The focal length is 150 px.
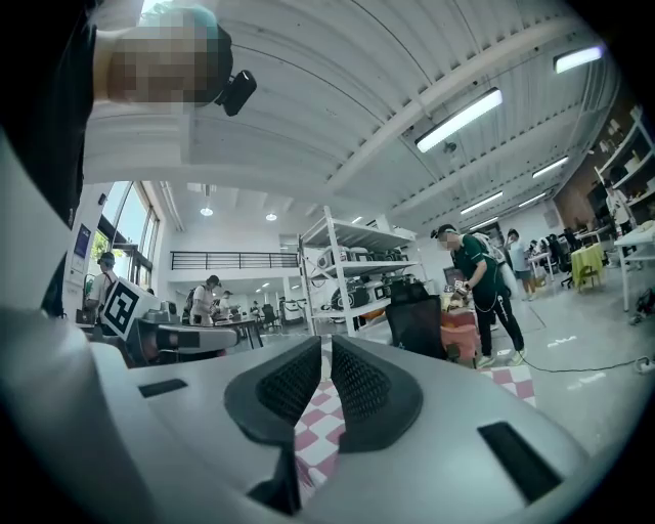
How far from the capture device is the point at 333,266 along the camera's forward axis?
141.3cm

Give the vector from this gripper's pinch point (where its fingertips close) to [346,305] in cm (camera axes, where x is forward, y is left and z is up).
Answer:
(110.4, -16.7, -31.2)

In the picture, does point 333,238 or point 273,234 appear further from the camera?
point 273,234

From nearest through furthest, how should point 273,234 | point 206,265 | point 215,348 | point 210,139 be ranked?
point 215,348 < point 210,139 < point 206,265 < point 273,234

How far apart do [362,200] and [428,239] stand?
13.592ft

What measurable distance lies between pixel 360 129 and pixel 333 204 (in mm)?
1297

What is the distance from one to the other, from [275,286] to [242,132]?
6977 millimetres

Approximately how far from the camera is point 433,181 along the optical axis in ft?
8.579

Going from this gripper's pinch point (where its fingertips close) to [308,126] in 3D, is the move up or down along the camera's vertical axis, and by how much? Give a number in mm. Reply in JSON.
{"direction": "up", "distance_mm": 1546}

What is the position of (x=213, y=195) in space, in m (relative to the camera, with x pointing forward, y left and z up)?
(4.791, 4.262, 2.427)

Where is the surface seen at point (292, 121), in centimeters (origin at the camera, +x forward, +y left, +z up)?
(129.6, 36.8, 148.9)

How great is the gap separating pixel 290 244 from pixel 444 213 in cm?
685.7

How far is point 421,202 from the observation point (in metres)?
3.031

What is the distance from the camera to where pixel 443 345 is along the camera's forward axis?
101.7 cm

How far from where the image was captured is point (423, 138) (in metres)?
1.269

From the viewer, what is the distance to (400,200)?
10.659 feet

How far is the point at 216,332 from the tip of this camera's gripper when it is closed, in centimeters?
14.6

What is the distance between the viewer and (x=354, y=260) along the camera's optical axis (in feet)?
5.660

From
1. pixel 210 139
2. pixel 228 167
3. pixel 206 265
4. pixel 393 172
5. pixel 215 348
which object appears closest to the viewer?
pixel 215 348

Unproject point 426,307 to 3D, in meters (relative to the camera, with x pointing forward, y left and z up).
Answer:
(1.208, -0.891, -0.423)

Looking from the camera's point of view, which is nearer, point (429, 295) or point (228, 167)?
point (429, 295)

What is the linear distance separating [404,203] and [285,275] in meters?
6.149

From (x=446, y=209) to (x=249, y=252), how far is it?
26.237ft

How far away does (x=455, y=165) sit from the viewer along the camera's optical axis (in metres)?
2.093

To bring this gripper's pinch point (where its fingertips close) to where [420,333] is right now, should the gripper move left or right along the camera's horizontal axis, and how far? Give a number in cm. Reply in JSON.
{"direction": "right", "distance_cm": 83.6}

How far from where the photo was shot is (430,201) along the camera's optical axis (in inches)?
132.30

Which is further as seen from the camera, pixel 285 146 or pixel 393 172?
pixel 393 172
